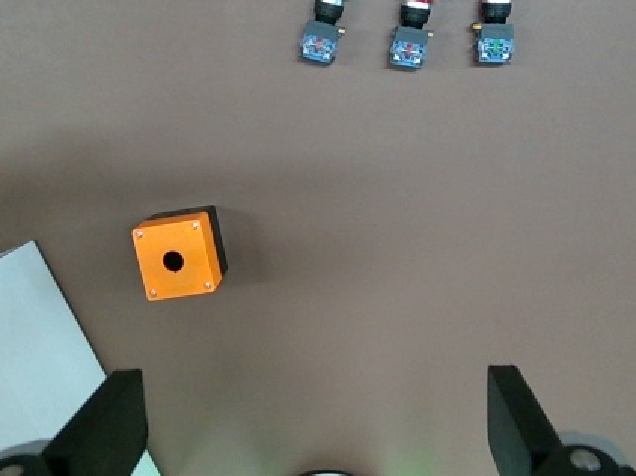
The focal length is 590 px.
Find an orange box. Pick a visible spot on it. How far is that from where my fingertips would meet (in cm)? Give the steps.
Where the fingertips would meet: pixel (316, 377), depth ≈ 16.4 cm
Orange box: pixel (178, 244), depth ≈ 59.3 cm
Forward = object depth - fingertip depth = 59.3 - 16.4 = 42.9 cm
Right of the fingertips ≈ -16.9 cm
Down from the fingertips ≈ 2.2 cm
Straight-line distance = sqrt(forward^2 + right^2 + down^2) = sqrt(42.9^2 + (-16.9)^2 + 2.2^2) = 46.2 cm
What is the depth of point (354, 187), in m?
0.645
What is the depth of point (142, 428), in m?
0.147
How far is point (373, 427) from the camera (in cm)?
69.8
